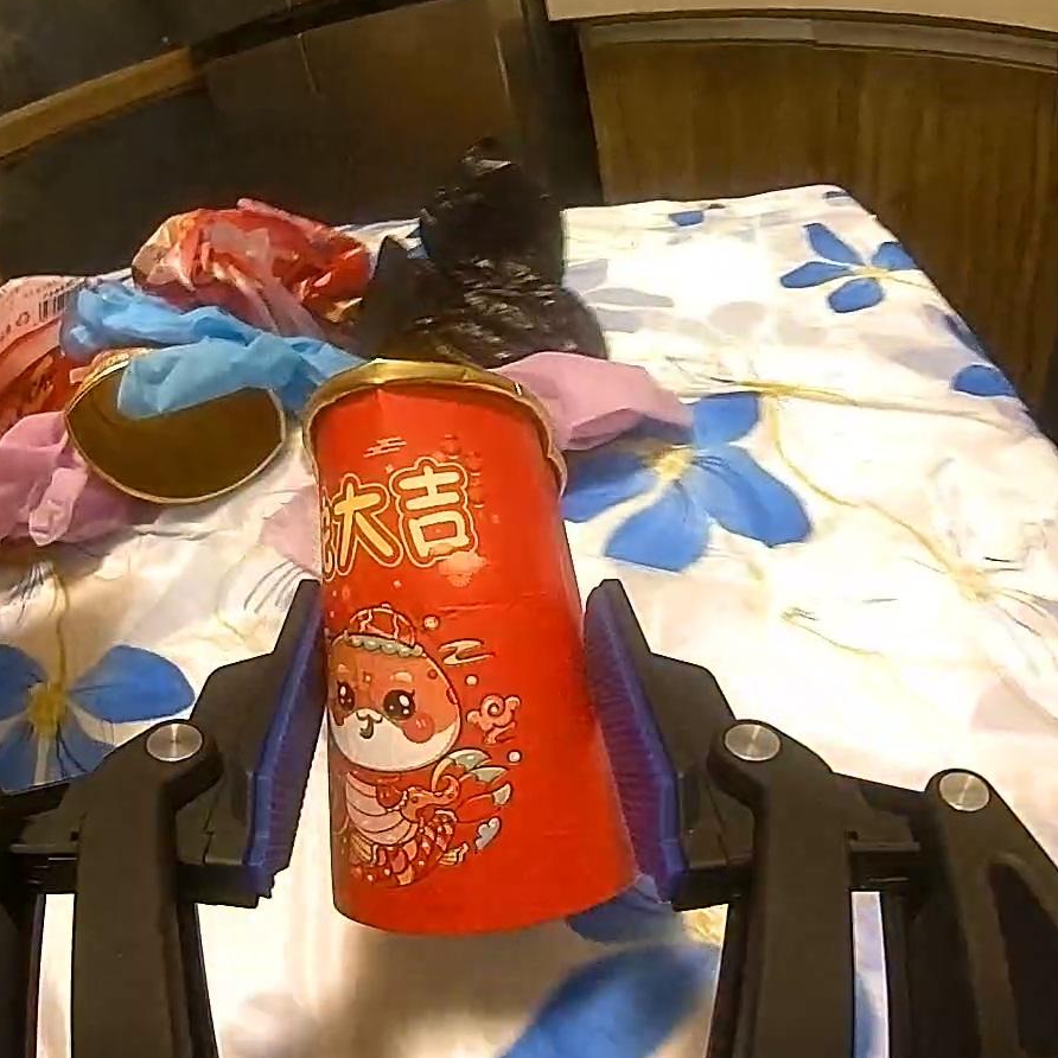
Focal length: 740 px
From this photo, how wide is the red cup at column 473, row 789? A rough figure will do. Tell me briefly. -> The physical width of the red cup at column 473, row 789 comes out to 4 centimeters.
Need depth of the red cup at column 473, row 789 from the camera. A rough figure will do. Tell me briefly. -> The red cup at column 473, row 789 lies at roughly 9 centimeters from the camera.
